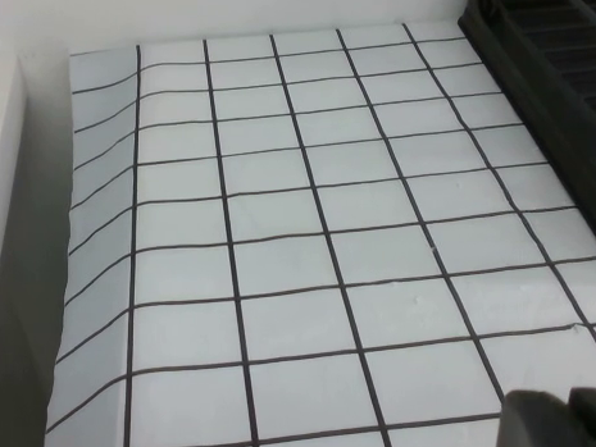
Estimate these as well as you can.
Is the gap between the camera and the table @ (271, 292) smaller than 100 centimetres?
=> yes
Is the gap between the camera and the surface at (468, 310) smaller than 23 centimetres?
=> no
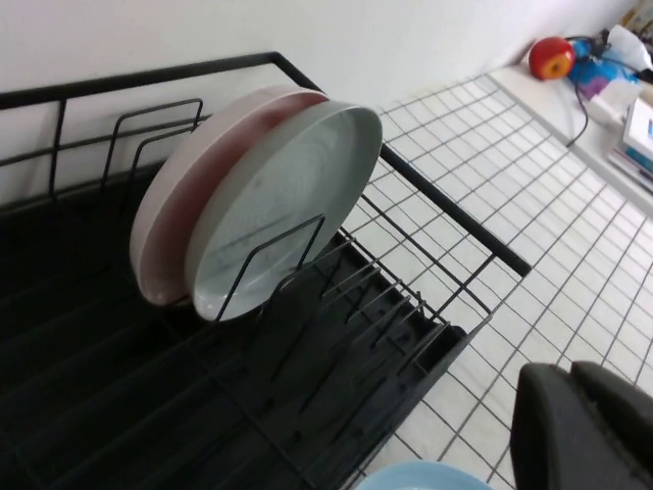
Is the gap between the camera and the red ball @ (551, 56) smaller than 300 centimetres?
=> yes
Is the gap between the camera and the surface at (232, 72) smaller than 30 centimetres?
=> no
